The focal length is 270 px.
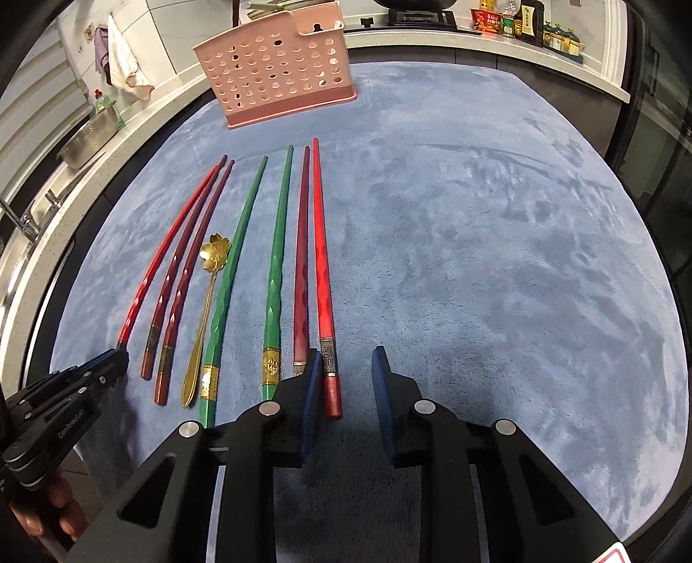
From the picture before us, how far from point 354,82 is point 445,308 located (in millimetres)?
376

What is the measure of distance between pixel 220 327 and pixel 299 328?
0.05 meters

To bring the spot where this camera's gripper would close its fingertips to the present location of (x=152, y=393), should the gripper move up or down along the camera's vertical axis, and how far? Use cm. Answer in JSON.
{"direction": "down", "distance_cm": 3.2}

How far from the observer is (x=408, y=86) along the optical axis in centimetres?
28.5

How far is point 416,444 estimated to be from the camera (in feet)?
0.21

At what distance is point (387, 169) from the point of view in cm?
19.2

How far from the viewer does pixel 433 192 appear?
0.17 meters

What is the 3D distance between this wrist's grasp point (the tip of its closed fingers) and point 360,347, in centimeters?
1.0

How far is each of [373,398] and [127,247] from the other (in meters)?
0.29

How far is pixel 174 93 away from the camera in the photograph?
480 millimetres

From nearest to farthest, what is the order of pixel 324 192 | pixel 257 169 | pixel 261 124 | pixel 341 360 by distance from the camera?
pixel 341 360 → pixel 324 192 → pixel 257 169 → pixel 261 124

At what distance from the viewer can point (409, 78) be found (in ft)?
1.00

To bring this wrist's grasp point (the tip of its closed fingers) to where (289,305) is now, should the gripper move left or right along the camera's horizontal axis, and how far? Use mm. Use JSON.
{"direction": "left", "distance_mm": 34}

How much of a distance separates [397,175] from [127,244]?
29.0 centimetres

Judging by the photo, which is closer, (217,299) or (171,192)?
(217,299)

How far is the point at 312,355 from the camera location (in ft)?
0.39

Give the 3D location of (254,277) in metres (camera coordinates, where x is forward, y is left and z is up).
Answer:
(0.163, 0.059, 0.009)

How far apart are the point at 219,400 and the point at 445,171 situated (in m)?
0.22

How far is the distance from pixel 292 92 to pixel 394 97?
5.03 inches

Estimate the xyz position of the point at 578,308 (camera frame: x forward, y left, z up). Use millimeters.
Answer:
(113, -134, -10)

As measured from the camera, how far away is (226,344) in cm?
14.3

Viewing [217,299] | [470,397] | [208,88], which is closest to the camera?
[470,397]

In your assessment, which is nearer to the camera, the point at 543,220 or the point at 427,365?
the point at 427,365

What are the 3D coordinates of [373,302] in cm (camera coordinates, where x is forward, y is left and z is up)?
(14.0, -1.4, -0.6)

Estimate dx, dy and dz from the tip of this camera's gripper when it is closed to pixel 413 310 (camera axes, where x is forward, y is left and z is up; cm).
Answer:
(0.5, -3.2, 2.7)

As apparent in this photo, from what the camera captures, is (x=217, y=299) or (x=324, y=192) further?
(x=324, y=192)

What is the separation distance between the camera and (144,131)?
1.183 ft
